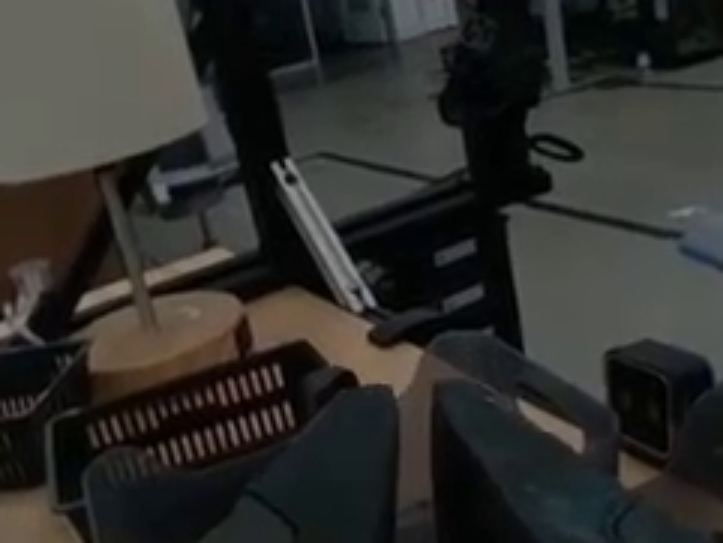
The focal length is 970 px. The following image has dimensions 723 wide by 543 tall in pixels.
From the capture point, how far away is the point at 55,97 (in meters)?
0.630

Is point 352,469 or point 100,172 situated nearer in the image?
point 352,469

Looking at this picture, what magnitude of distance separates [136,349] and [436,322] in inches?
8.42

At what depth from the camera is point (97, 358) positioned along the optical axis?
2.228 ft

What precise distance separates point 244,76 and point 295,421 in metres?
0.314

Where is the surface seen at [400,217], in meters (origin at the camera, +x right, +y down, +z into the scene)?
(0.034, -0.049, 0.878)

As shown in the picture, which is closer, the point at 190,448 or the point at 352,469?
the point at 352,469

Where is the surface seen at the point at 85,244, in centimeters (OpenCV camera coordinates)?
(-22.4, -2.2, 78.2)

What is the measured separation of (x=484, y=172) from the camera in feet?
2.997

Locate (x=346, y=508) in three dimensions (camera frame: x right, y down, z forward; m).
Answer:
(-0.001, 0.018, 0.072)

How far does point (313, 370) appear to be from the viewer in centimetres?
60.8

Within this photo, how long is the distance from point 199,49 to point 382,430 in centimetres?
73.0

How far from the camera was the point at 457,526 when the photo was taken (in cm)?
9.3

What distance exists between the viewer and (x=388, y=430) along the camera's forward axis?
0.287 feet

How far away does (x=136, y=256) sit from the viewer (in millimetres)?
715

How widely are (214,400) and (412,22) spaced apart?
4.548 meters

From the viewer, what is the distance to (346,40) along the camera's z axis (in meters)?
4.906

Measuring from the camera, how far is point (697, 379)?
459mm

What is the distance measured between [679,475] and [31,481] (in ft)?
1.245

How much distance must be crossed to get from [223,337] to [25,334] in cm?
19.1
